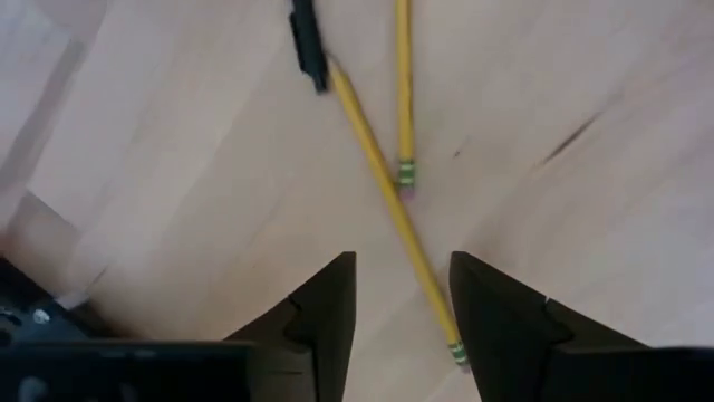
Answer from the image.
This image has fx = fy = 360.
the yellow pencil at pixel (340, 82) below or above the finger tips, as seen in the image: above
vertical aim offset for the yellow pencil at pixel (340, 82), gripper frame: up 5.1 cm
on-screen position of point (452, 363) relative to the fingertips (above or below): below
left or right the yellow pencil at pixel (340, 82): left
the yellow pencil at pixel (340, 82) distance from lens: 18.1 cm
